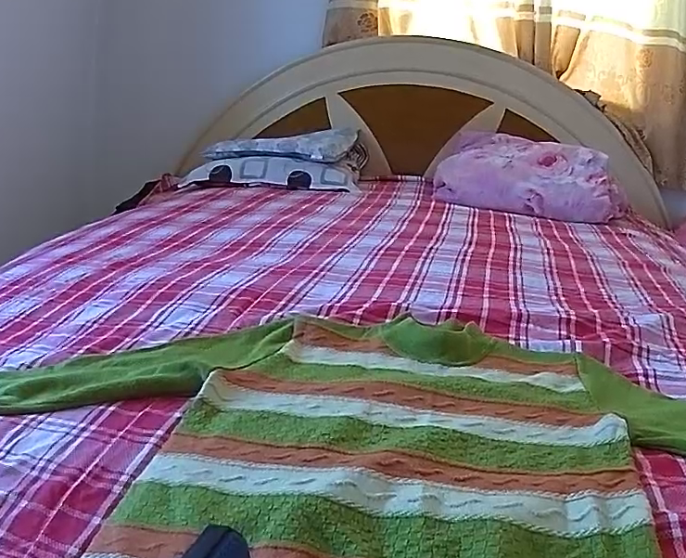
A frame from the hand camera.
Is point <613, 115> less than 10 ft from the camera? Answer yes or no.

Yes.

please estimate depth for point <169, 87>
Give it in feet. Reply in plain English.

Relative to the camera, point <169, 87> sits at a depth of 7.3 ft.

Tell me the distance from the viewpoint to point <190, 429>. Give it in feet. Reply in plain English.

The camera is separated from point <190, 429> by 1.6 ft.

In this image, is point <454, 96> over 10 ft away from the camera? Answer yes or no.

No.

How far is point <190, 429> from point <285, 130> (feet)? Reply in plain English.

The distance from point <190, 429> to point <285, 130> is 5.8 ft.

What depth would a depth sensor at the camera report for point <454, 515> (feet)? Reply in plain English.

The camera is separated from point <454, 515> by 1.2 ft.

